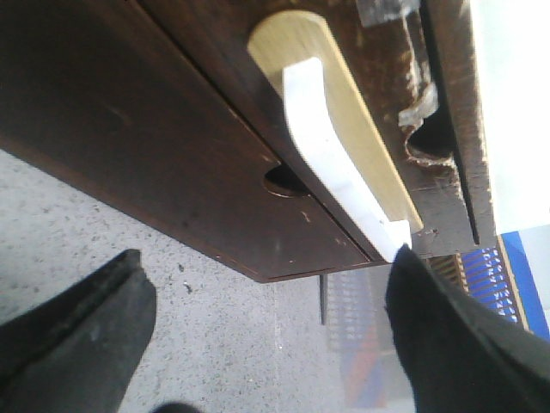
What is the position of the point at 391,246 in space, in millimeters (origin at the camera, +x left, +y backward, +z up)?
(-61, -222, -31)

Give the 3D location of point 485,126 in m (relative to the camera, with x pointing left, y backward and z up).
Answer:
(-0.097, -0.196, 0.028)

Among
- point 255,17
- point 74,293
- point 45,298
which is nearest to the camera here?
point 74,293

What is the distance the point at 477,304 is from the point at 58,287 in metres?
0.20

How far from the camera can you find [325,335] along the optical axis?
1.709 feet

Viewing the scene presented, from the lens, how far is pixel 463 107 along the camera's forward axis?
0.18 metres

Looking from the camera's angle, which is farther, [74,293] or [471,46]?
[471,46]

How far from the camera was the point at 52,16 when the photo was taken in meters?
0.14

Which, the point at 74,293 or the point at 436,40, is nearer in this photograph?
the point at 74,293

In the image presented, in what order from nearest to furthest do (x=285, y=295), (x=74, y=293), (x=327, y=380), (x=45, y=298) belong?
(x=74, y=293), (x=45, y=298), (x=285, y=295), (x=327, y=380)

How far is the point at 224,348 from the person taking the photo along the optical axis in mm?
326

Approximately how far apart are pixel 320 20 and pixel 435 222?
187mm

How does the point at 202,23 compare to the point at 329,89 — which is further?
the point at 329,89

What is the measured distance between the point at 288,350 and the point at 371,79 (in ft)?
1.08

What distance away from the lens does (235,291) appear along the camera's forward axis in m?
0.36

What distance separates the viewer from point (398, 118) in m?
0.18

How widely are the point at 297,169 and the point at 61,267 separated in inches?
5.14

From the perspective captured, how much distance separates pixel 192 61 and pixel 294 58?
0.04 m

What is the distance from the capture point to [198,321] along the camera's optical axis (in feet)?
1.00

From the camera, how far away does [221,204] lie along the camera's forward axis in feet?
0.83

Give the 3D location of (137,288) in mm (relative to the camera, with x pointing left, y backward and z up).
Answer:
(32, -98, -23)

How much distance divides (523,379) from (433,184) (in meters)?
0.18

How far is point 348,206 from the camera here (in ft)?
0.60
